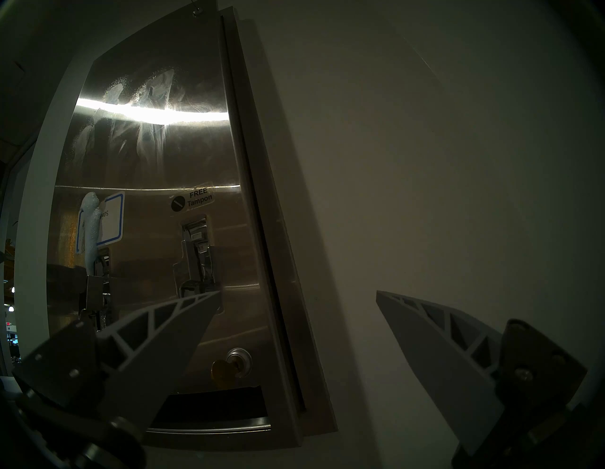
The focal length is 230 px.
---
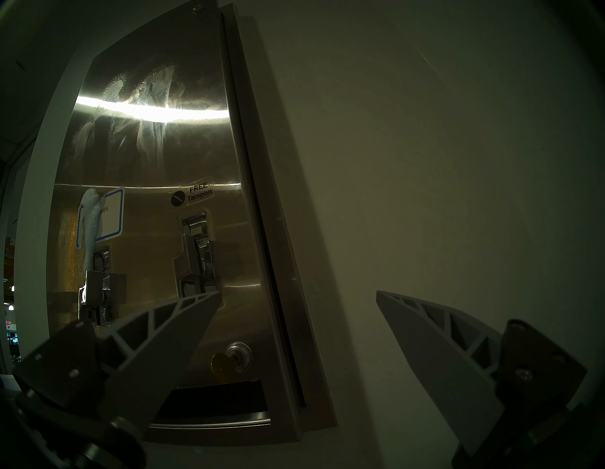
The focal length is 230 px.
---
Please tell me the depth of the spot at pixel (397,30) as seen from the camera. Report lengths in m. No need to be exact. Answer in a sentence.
The z-distance from the camera to the spot at pixel (397,30) is 0.31 metres.
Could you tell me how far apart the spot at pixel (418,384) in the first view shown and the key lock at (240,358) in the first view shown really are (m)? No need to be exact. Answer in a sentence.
The actual distance between the spot at pixel (418,384) in the first view shown and the key lock at (240,358) in the first view shown is close to 0.16 metres.
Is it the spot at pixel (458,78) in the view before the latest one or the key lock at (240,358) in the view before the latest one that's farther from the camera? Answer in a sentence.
Of the spot at pixel (458,78) in the view before the latest one and the key lock at (240,358) in the view before the latest one, the camera is farther from the spot at pixel (458,78) in the view before the latest one.
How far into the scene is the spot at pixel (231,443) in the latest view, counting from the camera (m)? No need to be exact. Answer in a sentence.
The camera depth at the spot at pixel (231,443) in the latest view is 0.15 metres.
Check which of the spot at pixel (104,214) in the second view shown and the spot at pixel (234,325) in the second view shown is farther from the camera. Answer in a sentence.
Of the pair the spot at pixel (104,214) in the second view shown and the spot at pixel (234,325) in the second view shown, the one farther out is the spot at pixel (104,214) in the second view shown.
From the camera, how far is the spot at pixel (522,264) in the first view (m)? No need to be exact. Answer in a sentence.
The estimated depth of the spot at pixel (522,264) in the first view from the camera is 0.20 metres.
